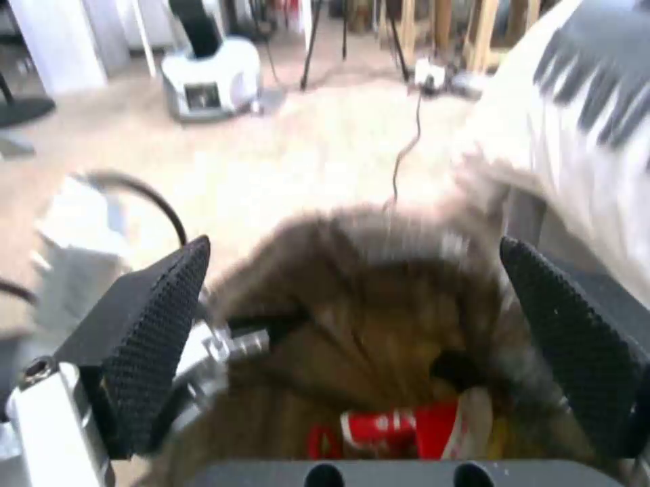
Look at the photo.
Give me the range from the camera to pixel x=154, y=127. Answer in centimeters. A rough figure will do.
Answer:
181 cm
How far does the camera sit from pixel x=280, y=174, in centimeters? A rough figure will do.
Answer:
139 cm
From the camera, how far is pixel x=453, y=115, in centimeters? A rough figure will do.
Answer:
171 cm
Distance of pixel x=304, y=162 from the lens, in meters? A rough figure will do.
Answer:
1.44 m
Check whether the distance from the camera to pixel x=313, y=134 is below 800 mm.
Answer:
no
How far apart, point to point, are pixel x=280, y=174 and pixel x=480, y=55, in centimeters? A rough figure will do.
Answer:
134 cm
